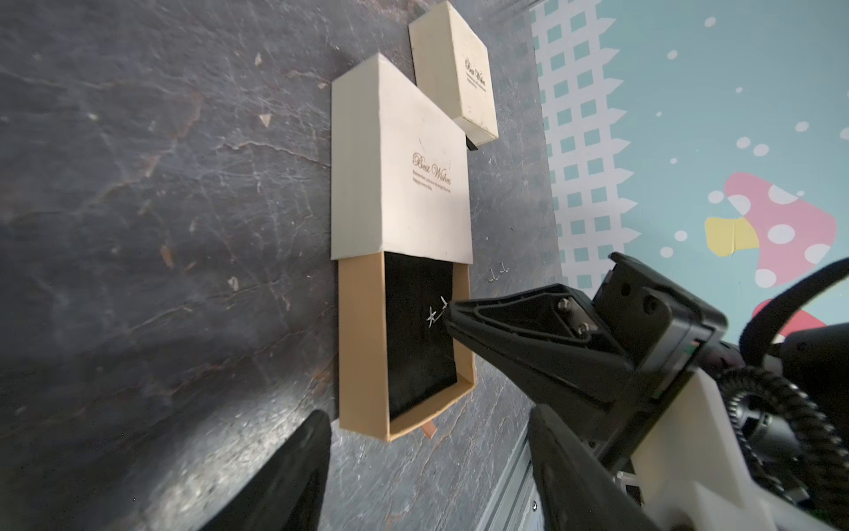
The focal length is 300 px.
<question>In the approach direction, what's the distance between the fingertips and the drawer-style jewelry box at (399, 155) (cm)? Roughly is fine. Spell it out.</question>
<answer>nine centimetres</answer>
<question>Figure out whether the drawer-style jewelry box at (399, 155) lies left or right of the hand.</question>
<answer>left</answer>
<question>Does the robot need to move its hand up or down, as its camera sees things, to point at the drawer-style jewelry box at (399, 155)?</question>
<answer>up</answer>
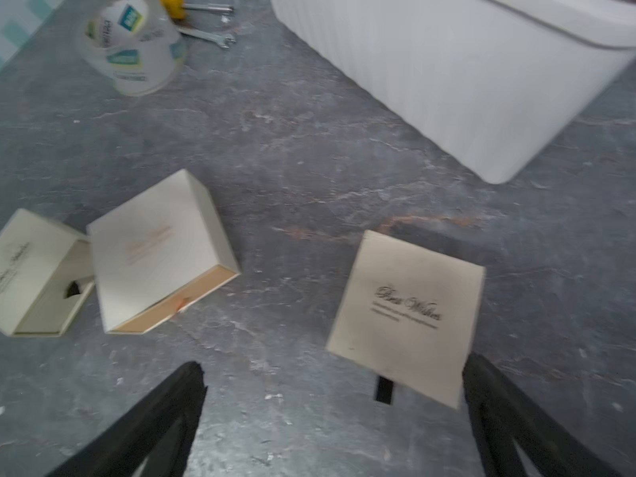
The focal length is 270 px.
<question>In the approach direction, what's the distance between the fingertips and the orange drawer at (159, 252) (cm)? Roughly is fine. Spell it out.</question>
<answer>twelve centimetres</answer>
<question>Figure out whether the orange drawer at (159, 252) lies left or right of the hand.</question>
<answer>left</answer>
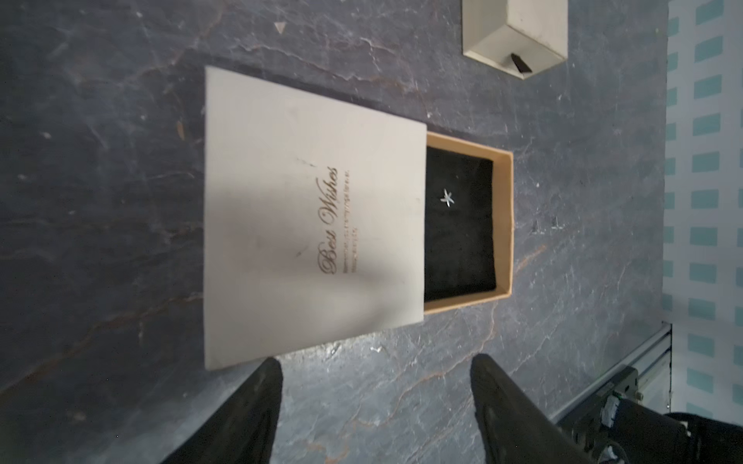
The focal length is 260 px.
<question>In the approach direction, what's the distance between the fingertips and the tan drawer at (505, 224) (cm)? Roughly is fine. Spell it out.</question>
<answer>eleven centimetres</answer>
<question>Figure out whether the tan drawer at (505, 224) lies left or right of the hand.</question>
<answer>right</answer>
